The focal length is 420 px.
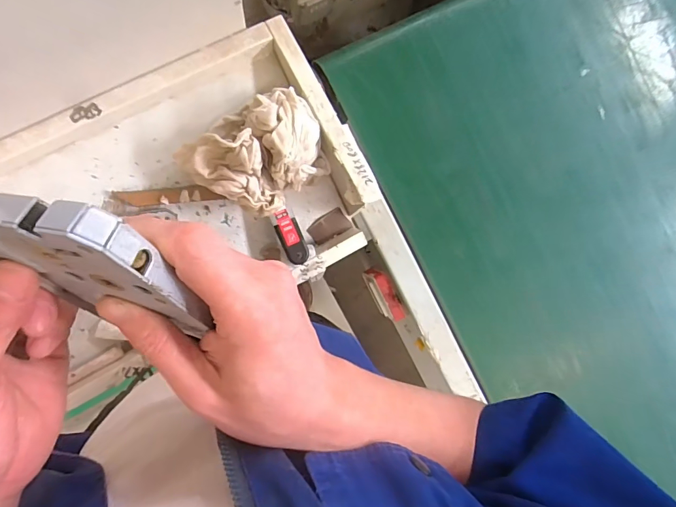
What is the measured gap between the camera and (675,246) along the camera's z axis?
771 millimetres

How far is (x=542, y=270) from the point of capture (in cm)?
74.1

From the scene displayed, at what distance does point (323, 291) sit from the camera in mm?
1438

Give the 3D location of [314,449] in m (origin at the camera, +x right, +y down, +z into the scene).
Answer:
(-0.013, 0.107, 0.226)

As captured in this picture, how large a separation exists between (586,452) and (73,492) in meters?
0.32

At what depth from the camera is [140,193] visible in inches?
16.78

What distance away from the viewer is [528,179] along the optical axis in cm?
73.5

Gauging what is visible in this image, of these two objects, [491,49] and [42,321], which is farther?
[491,49]

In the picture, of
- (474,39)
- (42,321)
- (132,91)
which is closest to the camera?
(42,321)

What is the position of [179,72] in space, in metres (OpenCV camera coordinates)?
(-0.149, -0.171, 0.393)

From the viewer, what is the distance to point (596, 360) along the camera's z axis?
29.03 inches

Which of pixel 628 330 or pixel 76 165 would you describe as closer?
pixel 76 165

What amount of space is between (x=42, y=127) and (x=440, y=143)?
1.837ft

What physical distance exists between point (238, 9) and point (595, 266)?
2.356 ft

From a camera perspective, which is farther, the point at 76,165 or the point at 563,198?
the point at 563,198

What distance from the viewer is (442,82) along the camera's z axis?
0.70 metres

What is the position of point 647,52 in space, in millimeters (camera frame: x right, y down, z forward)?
(597, -388, 803)

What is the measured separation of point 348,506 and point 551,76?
0.80 meters

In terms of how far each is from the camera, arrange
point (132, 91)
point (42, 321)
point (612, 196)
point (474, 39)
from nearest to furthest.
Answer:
1. point (42, 321)
2. point (132, 91)
3. point (474, 39)
4. point (612, 196)

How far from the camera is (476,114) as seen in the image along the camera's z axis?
0.71m

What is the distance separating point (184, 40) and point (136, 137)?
0.10m

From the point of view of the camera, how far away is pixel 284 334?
19.1cm

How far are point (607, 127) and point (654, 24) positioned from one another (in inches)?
9.21
